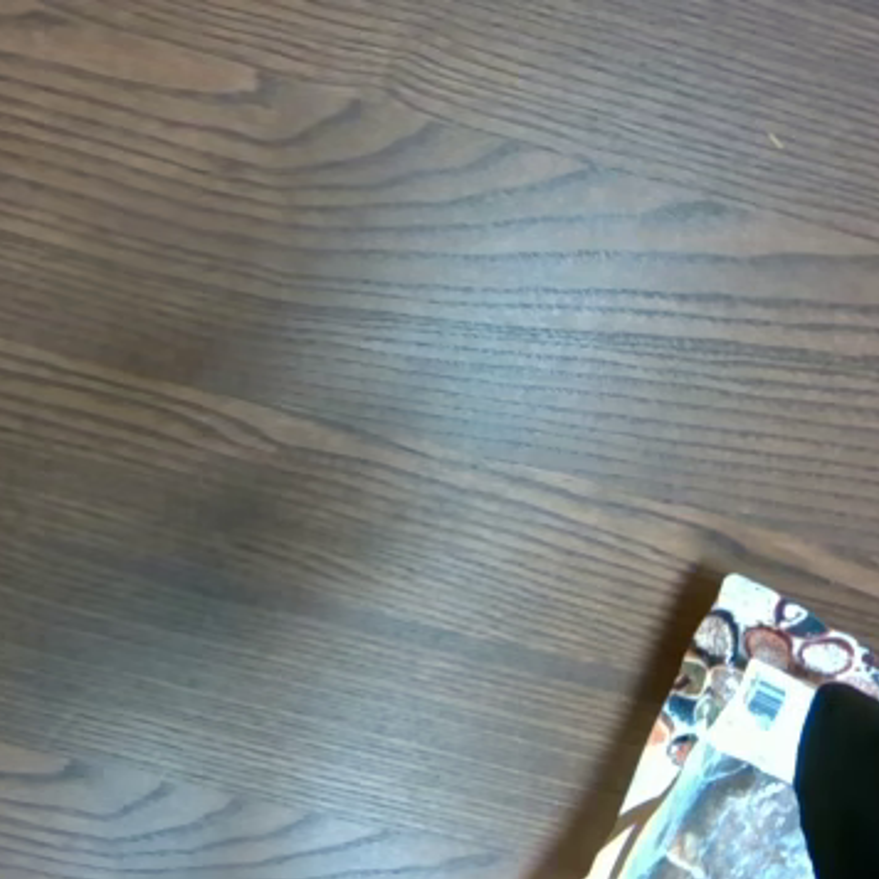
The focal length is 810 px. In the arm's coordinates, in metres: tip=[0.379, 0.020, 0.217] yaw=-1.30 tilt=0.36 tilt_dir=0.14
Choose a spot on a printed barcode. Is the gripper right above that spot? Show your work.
Printed barcode: pixel (764, 702)
Spot straight below the gripper: (334, 477)
Offset right in the picture ≈ 0.181 m
Offset up in the picture ≈ -0.094 m
Picture right, in the arm's axes = (cos(yaw), sin(yaw)) = (cos(-1.30), sin(-1.30)) = (0.267, -0.964)
Picture up, in the arm's axes = (-sin(yaw), cos(yaw)) = (0.964, 0.267)
Move = offset right × picture right + offset up × picture up = 0.181 × (0.267, -0.964) + (-0.094) × (0.964, 0.267) = (-0.042, -0.200) m
Goal = tip + move = (0.379, 0.020) + (-0.042, -0.200) = (0.337, -0.180) m
Distance to move = √((-0.042)² + (-0.200)²) = 0.204 m
Lined up (within 0.02 m)? 0.204 ≥ 0.02, so no
